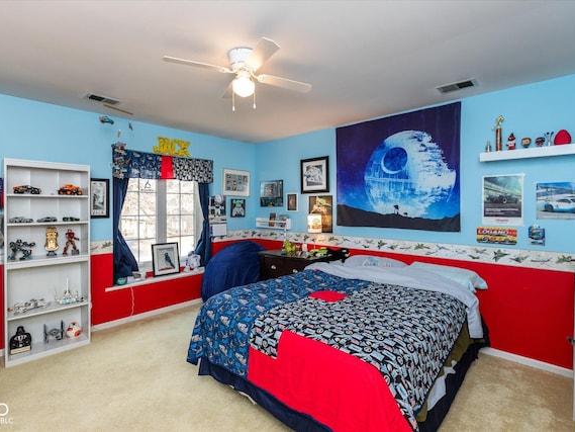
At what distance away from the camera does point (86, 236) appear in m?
3.46

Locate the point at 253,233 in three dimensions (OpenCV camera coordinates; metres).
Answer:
(-0.61, 0.31, 5.37)

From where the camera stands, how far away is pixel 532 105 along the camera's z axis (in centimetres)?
279

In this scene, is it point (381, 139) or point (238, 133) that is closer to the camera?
point (381, 139)

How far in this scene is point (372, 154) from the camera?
3.85 m

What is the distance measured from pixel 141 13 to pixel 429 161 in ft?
9.75

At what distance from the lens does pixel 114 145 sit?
3777 mm

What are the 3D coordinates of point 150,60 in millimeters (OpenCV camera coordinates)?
(-1057, -1197, 2346)

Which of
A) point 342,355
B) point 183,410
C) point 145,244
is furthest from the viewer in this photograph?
point 145,244

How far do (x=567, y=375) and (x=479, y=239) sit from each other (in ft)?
4.36

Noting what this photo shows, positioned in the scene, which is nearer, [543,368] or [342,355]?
[342,355]

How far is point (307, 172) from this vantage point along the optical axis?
15.1 ft

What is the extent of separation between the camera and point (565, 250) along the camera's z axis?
2.67 m

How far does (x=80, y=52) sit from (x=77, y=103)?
133 cm

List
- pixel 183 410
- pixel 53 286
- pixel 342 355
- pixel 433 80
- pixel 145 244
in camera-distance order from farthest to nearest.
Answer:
1. pixel 145 244
2. pixel 53 286
3. pixel 433 80
4. pixel 183 410
5. pixel 342 355

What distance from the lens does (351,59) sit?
2324 mm

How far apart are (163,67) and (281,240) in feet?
10.4

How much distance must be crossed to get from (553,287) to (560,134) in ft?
4.45

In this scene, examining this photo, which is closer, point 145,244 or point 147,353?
point 147,353

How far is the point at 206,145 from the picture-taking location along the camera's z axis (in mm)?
4769

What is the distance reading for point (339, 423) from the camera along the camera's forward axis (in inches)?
63.3

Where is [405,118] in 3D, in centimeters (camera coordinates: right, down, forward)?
(139, -113, 355)

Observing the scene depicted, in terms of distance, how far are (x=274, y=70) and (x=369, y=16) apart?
0.93 metres
